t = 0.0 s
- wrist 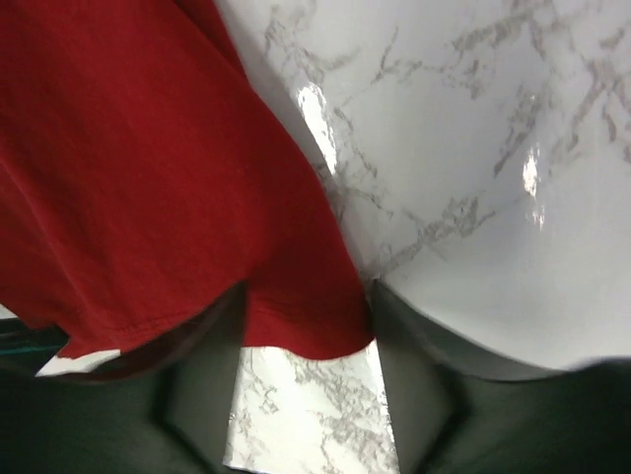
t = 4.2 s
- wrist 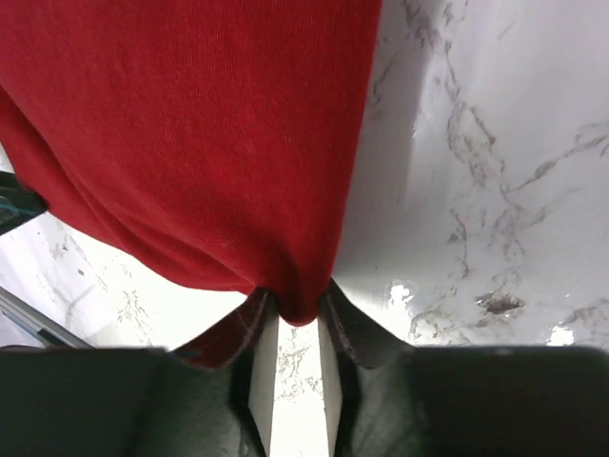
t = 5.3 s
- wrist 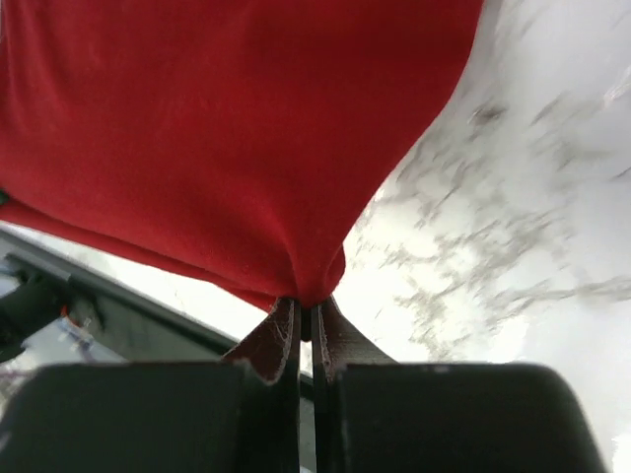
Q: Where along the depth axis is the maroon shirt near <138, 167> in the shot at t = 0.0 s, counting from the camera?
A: About 0.158 m
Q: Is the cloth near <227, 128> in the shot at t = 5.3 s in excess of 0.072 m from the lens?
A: Yes
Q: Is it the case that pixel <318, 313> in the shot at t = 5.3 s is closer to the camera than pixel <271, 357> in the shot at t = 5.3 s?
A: No
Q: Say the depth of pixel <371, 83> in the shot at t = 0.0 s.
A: About 0.119 m
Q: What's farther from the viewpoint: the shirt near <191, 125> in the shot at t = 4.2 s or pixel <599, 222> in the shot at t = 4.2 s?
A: The shirt near <191, 125> in the shot at t = 4.2 s
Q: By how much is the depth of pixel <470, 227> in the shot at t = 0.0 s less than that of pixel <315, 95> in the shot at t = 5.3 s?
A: 0.031 m
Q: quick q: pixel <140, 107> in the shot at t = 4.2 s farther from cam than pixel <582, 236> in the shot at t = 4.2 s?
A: Yes
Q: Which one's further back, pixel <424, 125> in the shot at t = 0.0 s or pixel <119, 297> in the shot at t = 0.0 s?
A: Pixel <119, 297> in the shot at t = 0.0 s
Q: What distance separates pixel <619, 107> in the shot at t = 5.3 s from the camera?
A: About 0.139 m
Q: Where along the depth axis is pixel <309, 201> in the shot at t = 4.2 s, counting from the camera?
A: About 0.122 m
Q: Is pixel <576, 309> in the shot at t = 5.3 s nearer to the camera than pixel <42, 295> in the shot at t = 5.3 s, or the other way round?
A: Pixel <576, 309> in the shot at t = 5.3 s
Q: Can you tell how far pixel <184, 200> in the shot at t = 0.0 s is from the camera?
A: About 0.158 m
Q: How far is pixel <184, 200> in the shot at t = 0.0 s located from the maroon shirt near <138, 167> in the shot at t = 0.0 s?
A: About 0.023 m
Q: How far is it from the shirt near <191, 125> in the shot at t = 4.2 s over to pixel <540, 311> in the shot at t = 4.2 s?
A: About 0.128 m
